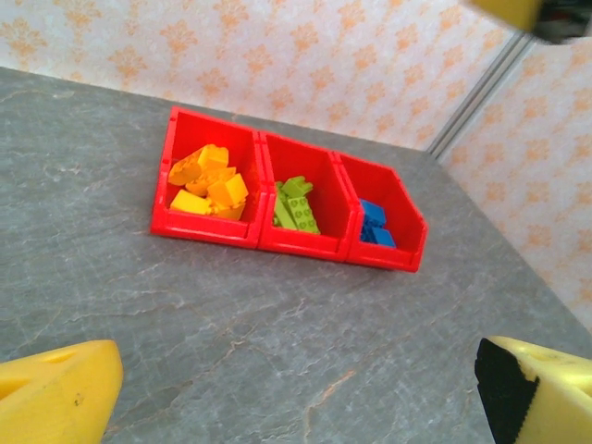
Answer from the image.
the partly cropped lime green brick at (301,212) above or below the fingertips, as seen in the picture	above
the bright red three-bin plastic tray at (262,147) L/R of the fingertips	left
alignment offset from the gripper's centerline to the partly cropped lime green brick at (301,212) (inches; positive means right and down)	0.2, 5.0
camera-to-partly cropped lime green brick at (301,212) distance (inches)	19.2
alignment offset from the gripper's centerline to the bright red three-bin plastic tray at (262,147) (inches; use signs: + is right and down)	-1.8, 1.9
